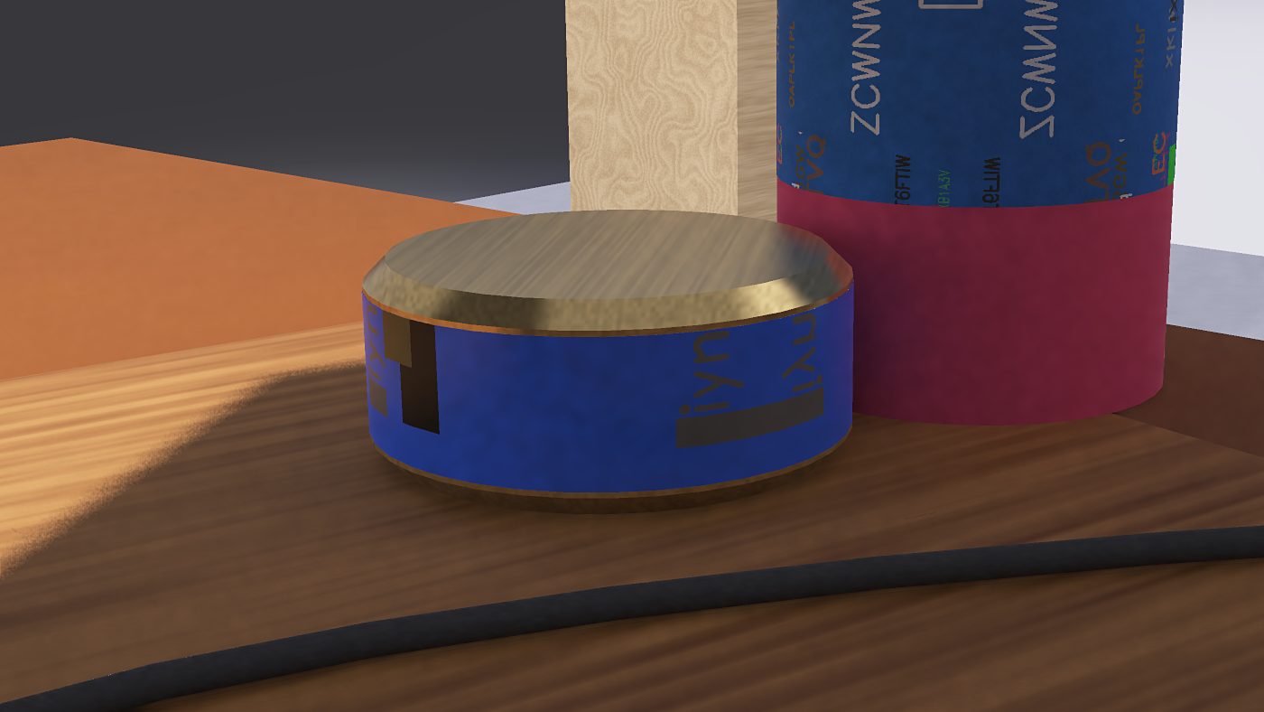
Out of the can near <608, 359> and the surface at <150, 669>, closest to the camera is the surface at <150, 669>.
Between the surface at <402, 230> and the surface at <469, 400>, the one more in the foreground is the surface at <469, 400>.
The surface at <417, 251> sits 0.336 metres from the camera.
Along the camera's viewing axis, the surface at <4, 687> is 0.246 metres out.
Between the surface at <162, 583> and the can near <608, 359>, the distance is 0.074 metres.
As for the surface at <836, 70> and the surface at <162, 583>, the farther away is the surface at <836, 70>.
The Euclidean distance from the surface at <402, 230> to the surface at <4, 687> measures 0.308 metres.
